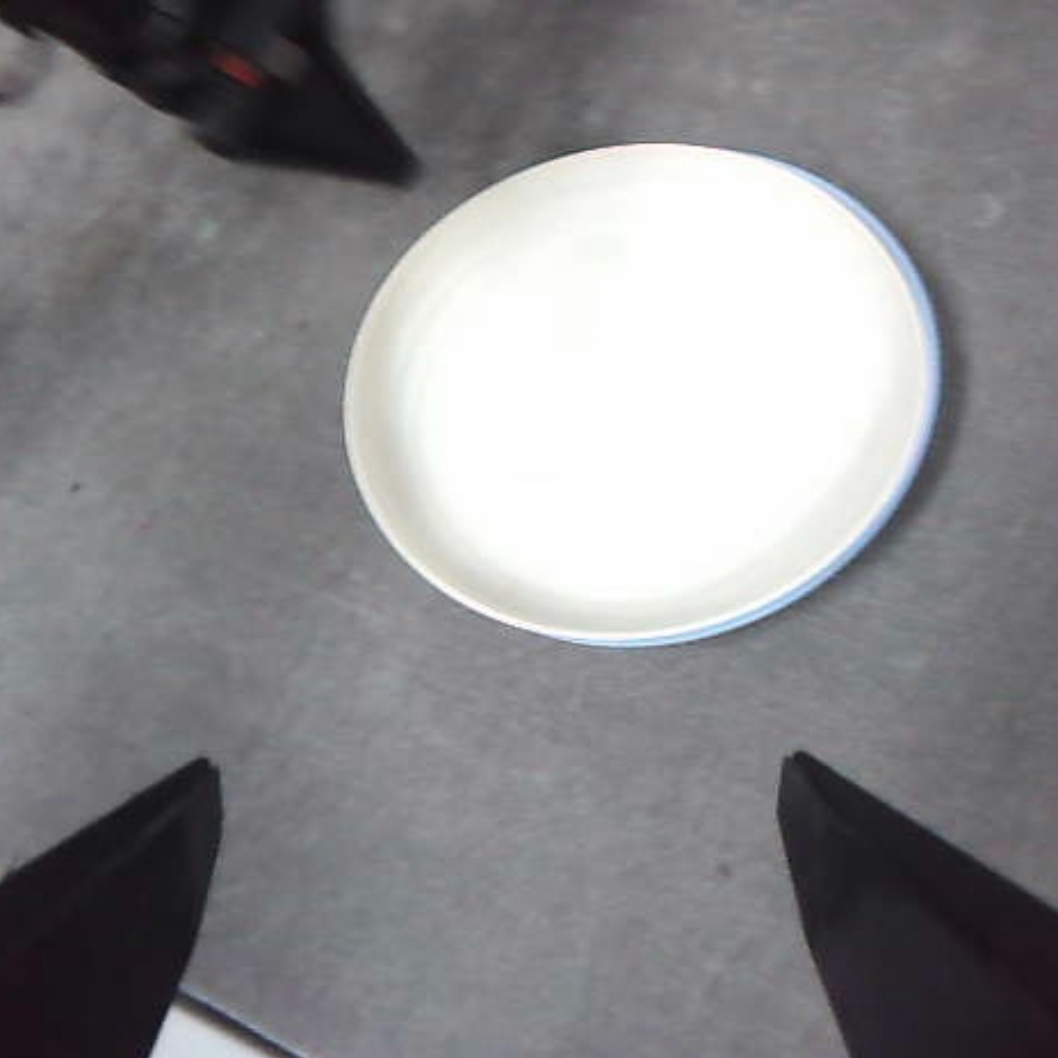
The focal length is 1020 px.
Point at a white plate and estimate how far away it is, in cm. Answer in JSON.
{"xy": [641, 388], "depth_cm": 39.3}
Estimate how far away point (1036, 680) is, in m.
0.323
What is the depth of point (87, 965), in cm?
9.1
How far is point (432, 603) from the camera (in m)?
0.389
